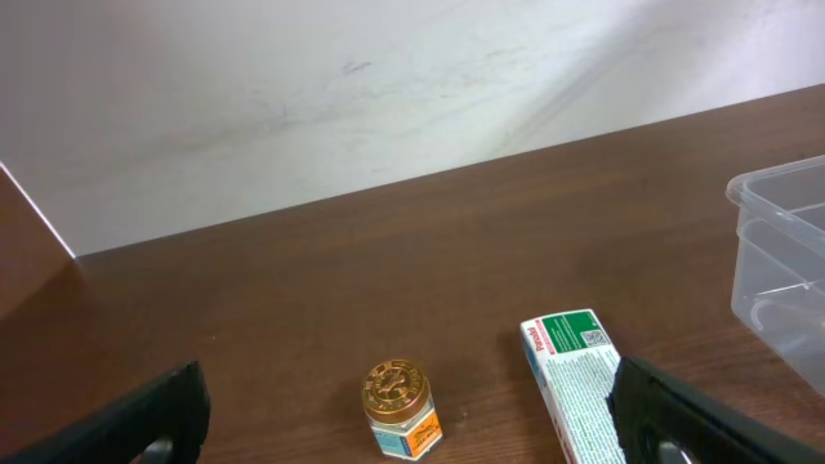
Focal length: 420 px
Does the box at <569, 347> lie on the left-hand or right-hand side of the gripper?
Right, as far as I can tell.
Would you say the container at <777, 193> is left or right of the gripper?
Pretty sure it's right.
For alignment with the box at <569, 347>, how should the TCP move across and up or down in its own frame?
Move 10.0 centimetres right and 11.1 centimetres down.
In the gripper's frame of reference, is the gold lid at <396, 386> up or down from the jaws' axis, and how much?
Shift 11.3 centimetres down.
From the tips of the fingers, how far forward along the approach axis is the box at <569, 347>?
Roughly 13.7 centimetres ahead of the tips.
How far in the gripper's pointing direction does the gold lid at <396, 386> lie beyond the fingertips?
Approximately 10.7 centimetres.
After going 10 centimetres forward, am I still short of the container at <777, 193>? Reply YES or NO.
YES.
